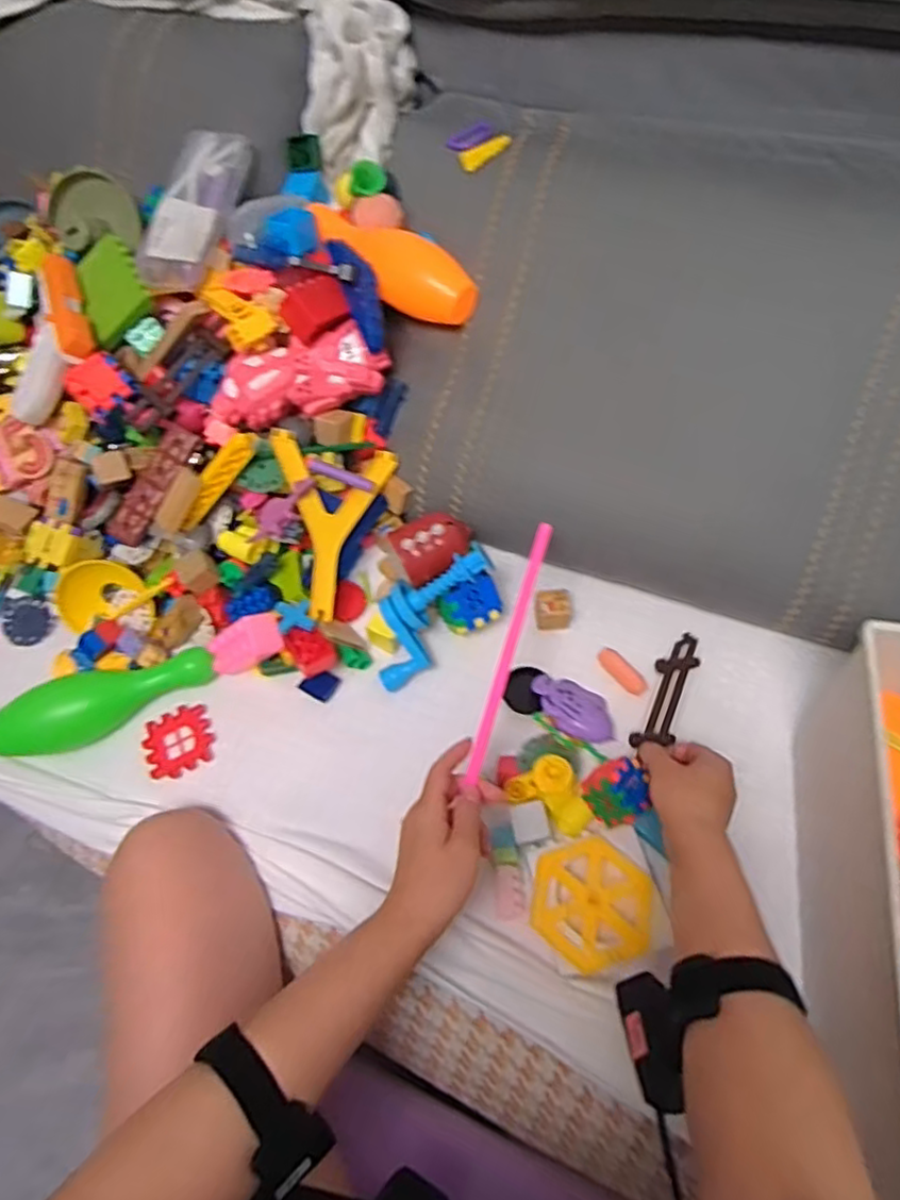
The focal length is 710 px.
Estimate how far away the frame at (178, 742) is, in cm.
66.3
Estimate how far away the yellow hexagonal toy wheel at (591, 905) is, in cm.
56.5
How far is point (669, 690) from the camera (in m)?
0.632
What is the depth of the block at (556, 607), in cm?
69.9
